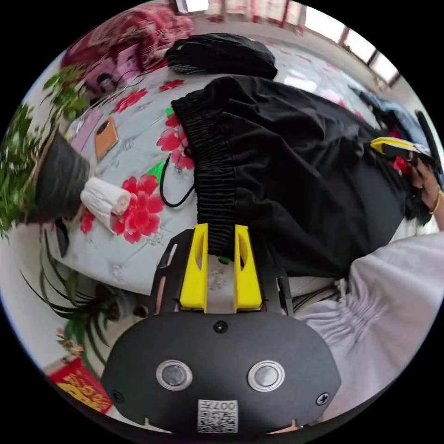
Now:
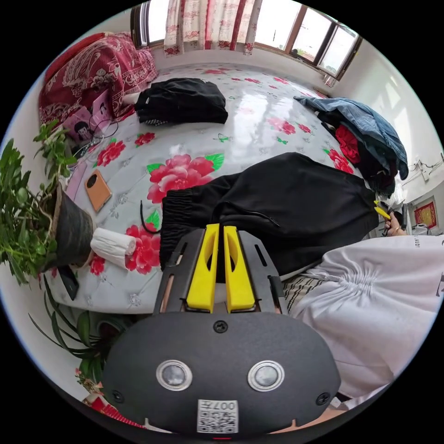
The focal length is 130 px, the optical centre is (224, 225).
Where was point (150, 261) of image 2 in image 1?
[140, 227]
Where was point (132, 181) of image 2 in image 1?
[144, 126]
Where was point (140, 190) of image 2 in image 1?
[151, 135]
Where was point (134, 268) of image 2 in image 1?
[121, 233]
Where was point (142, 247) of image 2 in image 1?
[135, 206]
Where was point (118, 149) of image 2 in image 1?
[139, 96]
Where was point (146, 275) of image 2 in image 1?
[133, 245]
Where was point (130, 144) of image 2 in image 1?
[153, 91]
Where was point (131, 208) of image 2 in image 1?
[135, 156]
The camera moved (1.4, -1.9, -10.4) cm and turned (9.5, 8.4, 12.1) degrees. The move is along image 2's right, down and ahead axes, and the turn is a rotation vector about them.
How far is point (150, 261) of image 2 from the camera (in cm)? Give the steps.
In image 1: (140, 227)
Lens distortion: too large to triangulate
Depth ≈ 27.5 cm
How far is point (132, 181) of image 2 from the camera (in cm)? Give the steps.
In image 1: (144, 126)
Lens distortion: too large to triangulate
Depth ≈ 32.3 cm
